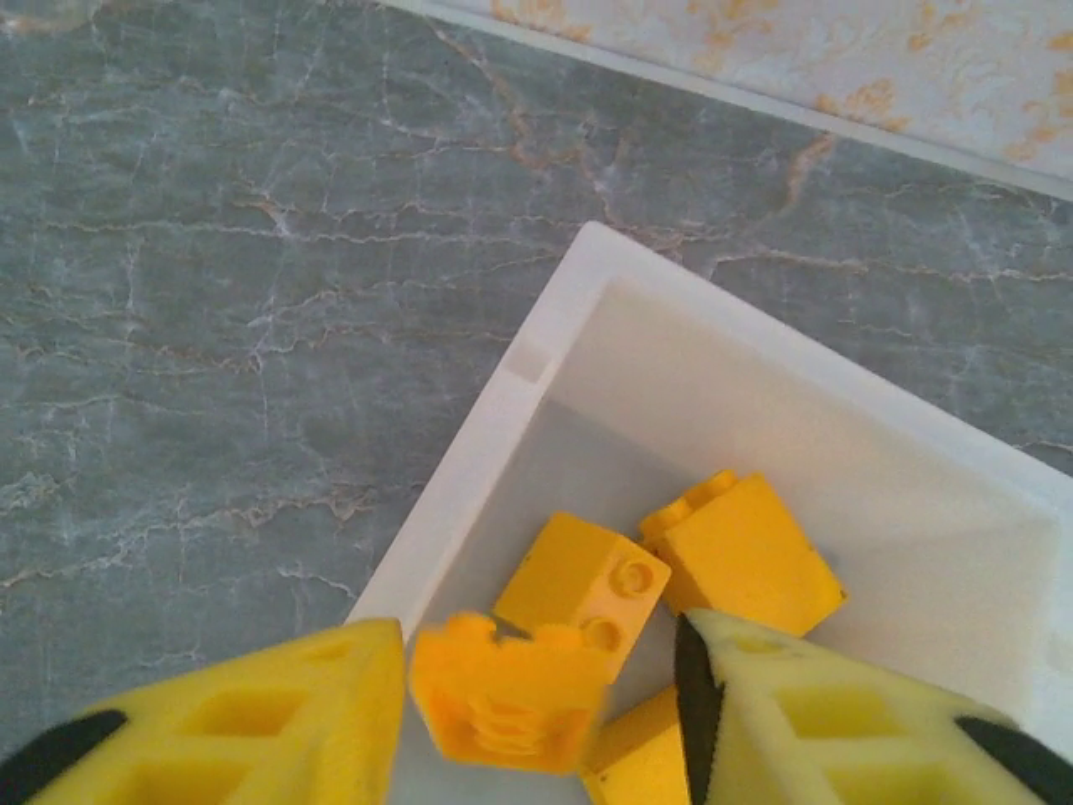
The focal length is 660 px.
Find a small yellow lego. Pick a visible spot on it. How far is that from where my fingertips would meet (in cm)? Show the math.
Where the fingertips would meet: pixel (536, 648), depth ≈ 9.4 cm
Small yellow lego: pixel (735, 549), depth ≈ 16.2 cm
Ahead = object depth - fingertip depth = 16.2 - 9.4 = 6.8 cm
Right of the fingertips ≈ 5.0 cm
Down from the fingertips ≈ 0.1 cm
Total distance = √(ahead² + right² + down²) = √(6.8² + 5.0² + 0.1²) = 8.4 cm
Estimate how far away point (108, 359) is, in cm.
19.0
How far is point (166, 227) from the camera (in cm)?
20.5
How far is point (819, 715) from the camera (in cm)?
7.1
